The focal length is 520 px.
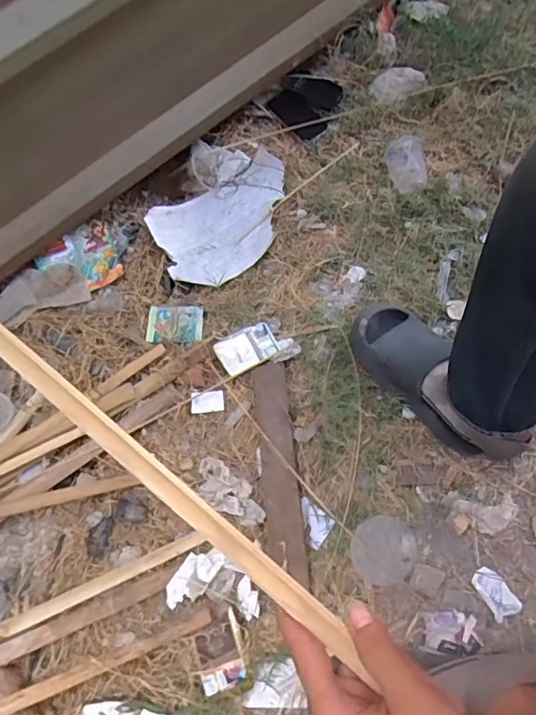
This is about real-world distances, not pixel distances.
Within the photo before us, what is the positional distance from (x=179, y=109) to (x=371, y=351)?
0.580 m

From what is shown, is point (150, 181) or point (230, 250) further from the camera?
point (150, 181)

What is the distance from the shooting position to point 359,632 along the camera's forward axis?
0.314 meters

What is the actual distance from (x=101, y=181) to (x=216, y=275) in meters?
0.287

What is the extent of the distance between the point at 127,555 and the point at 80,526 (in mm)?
88

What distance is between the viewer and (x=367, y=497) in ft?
2.516

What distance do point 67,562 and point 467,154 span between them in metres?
0.942

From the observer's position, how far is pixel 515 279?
0.442 metres

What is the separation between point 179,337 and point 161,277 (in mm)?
120

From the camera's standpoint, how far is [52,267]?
958 millimetres

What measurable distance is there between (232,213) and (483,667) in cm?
80.0

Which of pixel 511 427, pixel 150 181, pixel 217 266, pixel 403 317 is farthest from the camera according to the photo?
pixel 150 181

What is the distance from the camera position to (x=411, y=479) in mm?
773

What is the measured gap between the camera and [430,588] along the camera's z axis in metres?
0.717

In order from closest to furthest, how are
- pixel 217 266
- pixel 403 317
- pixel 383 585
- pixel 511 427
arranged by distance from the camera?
pixel 511 427 < pixel 383 585 < pixel 403 317 < pixel 217 266

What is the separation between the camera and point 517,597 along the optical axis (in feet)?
2.251

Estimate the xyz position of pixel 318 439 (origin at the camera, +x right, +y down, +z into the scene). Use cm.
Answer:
(8.1, 12.7, 79.4)

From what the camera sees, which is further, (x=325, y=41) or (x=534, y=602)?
(x=325, y=41)

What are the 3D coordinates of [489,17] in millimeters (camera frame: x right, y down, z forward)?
(443, -670, 992)

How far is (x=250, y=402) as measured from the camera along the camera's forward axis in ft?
2.788

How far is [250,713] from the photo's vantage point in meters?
0.702

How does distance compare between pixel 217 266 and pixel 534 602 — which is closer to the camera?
pixel 534 602

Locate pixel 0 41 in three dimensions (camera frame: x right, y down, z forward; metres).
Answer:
(-0.339, -0.408, 0.728)
